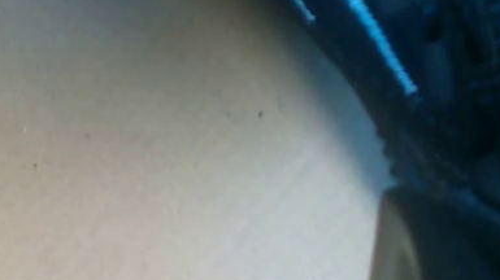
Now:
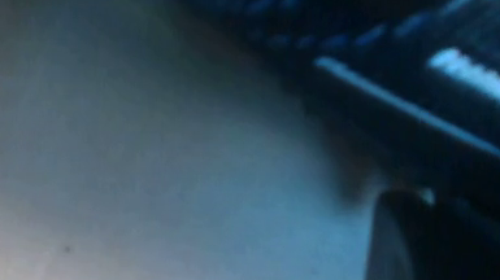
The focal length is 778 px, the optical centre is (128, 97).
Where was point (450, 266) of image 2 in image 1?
on the gripper
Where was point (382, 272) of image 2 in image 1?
on the gripper
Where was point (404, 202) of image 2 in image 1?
on the gripper
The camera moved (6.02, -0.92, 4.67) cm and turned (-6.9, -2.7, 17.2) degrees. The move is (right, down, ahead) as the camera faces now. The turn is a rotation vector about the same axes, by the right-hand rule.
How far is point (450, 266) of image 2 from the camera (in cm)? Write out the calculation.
Match in image 1: it moves with the camera, so can't triangulate
Estimated depth ≈ 9.0 cm
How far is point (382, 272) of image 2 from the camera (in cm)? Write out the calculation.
Match in image 1: it moves with the camera, so can't triangulate
Estimated depth ≈ 11.7 cm
